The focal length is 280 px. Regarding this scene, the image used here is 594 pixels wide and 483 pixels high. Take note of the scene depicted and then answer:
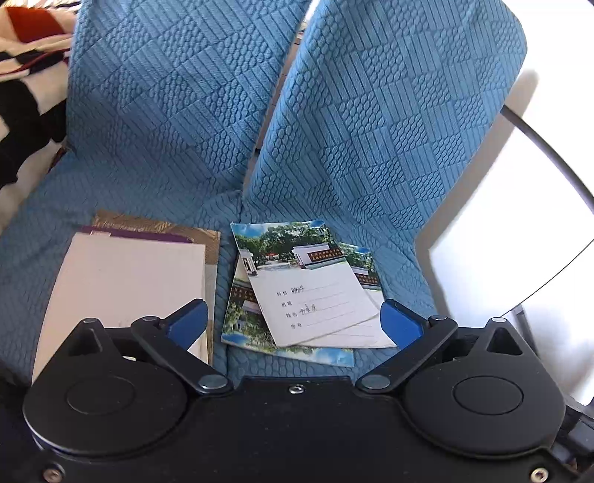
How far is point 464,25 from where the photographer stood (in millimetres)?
266

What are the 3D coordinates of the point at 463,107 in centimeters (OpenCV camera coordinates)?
(27.4, -20.4, 35.9)

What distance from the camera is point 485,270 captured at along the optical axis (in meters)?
0.442

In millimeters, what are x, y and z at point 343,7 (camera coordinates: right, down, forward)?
(60, -281, 259)

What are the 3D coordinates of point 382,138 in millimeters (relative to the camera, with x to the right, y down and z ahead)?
(134, -145, 395)

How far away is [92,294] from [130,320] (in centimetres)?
5.2

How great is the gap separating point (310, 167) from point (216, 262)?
0.206 meters

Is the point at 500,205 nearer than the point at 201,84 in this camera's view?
No

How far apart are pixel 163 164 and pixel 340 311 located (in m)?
0.361

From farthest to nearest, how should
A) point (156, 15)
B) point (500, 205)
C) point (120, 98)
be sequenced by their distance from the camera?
point (500, 205)
point (120, 98)
point (156, 15)

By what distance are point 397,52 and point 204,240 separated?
0.377 metres

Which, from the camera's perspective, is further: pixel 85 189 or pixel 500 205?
pixel 500 205

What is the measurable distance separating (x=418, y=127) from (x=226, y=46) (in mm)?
311

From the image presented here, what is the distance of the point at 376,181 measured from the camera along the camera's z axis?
45.3cm

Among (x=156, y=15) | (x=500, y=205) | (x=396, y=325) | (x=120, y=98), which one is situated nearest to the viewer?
(x=396, y=325)

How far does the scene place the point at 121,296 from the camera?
23.8cm

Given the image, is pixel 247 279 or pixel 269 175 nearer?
pixel 247 279

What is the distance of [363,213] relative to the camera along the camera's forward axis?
506 millimetres

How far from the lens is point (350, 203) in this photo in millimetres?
483

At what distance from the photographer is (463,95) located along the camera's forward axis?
34.5 cm

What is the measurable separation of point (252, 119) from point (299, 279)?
24.2cm

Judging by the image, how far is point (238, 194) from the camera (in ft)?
1.505

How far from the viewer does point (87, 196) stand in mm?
337
